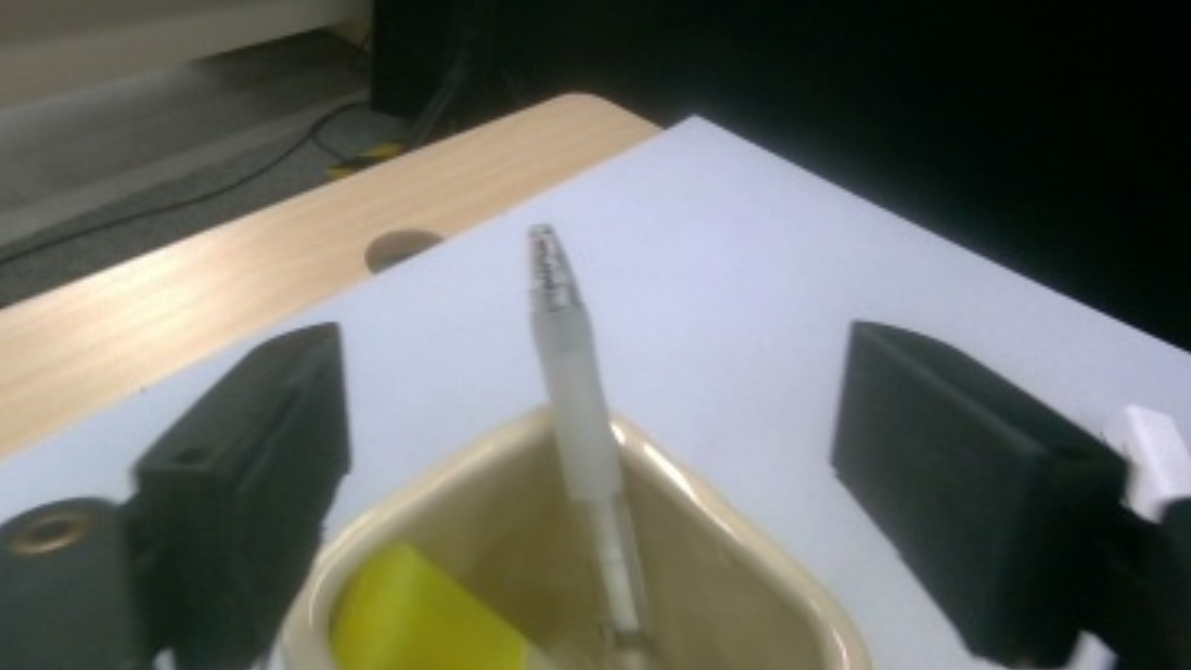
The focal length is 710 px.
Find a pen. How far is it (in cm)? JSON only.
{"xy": [587, 450], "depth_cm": 14.4}
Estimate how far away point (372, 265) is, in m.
0.375
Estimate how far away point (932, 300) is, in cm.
38.1
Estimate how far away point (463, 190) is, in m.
0.437
